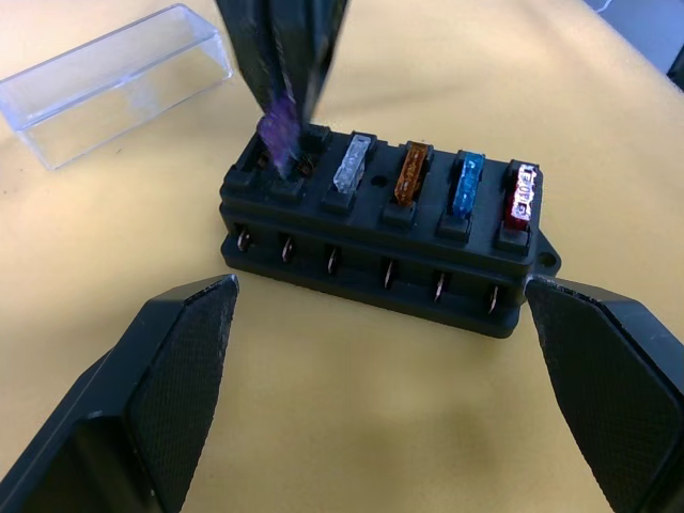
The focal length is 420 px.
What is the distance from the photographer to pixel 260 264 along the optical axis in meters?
0.139

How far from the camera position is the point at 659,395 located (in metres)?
0.060

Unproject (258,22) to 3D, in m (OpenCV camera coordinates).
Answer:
(-0.018, -0.050, 0.093)

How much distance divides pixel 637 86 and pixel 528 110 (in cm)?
5.5

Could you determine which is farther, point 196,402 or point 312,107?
point 312,107

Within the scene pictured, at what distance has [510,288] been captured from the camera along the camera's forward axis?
11.9 centimetres

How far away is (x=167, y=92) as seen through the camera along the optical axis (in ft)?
0.629

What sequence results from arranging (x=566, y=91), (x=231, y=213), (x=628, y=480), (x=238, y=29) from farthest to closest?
(x=566, y=91) > (x=231, y=213) > (x=238, y=29) > (x=628, y=480)

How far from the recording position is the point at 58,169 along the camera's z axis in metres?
0.174

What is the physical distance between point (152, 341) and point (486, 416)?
88mm

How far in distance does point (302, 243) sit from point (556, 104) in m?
0.136

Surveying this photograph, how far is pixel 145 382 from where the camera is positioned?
0.199 feet

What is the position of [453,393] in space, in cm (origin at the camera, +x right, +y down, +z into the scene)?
(3.1, 3.9, 11.8)

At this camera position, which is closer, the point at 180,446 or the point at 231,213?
the point at 180,446

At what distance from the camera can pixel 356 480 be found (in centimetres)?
10.6

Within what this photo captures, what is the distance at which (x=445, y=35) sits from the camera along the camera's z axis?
0.729ft

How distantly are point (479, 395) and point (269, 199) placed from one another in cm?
8.2

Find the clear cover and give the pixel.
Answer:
(112, 80)
